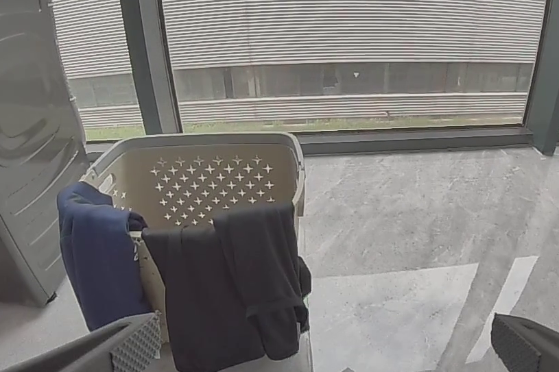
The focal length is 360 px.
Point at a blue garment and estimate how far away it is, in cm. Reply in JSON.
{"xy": [98, 251], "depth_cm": 45.1}
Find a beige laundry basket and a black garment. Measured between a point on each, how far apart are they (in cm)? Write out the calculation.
Beige laundry basket: at (180, 178), depth ~ 73.3 cm
Black garment: at (258, 236), depth ~ 46.1 cm
Offset across the image ~ 21.8 cm
Depth offset = 73.3 - 46.1 = 27.2 cm
Straight-line distance = sqrt(offset across the image**2 + depth offset**2) = sqrt(21.8**2 + 27.2**2) = 34.9 cm
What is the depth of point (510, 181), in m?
1.17
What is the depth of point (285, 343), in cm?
47.5
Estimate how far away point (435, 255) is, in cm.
86.7
